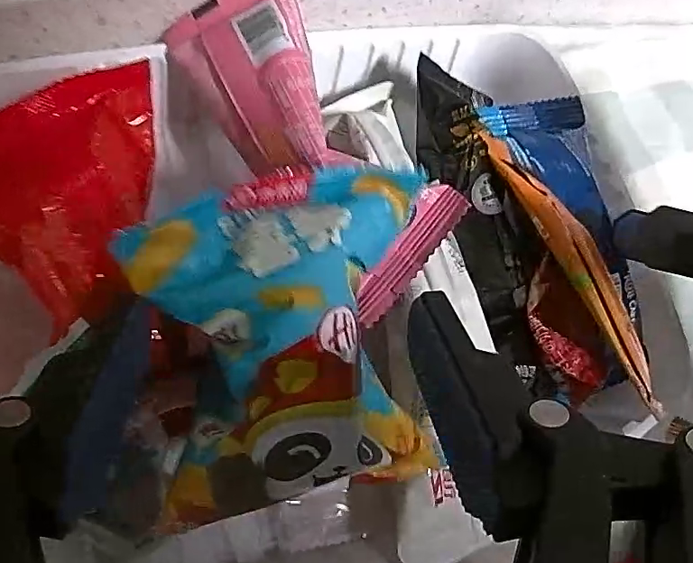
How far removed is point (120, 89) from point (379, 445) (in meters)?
0.113

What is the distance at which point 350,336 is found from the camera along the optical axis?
0.122 meters

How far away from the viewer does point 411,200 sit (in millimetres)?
142

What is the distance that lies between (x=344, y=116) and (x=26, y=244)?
12.2 centimetres

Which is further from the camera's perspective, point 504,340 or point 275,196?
point 504,340

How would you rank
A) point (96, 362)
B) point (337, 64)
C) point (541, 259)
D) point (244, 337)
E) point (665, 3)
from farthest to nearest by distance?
point (665, 3), point (337, 64), point (541, 259), point (244, 337), point (96, 362)

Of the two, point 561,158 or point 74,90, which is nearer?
point 74,90

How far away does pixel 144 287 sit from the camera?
0.390 feet

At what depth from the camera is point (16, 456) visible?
0.067 meters

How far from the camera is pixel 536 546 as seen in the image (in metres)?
0.061

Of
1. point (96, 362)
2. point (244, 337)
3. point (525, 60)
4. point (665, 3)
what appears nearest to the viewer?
point (96, 362)

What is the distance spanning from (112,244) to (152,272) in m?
0.013

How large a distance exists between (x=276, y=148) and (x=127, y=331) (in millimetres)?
69

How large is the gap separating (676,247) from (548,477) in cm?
15.1

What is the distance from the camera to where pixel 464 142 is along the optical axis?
204mm

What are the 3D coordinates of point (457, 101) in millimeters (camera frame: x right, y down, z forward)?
(44, -67, 206)

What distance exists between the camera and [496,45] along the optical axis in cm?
24.4

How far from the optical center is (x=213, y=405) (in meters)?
0.122

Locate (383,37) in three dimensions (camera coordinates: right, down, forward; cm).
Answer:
(1.7, -9.9, 21.6)

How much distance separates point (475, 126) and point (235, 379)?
5.40 inches

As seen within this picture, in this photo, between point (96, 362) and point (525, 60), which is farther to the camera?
point (525, 60)

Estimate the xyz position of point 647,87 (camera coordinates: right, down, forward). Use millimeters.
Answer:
(214, -122, 336)

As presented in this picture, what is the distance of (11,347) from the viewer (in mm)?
145
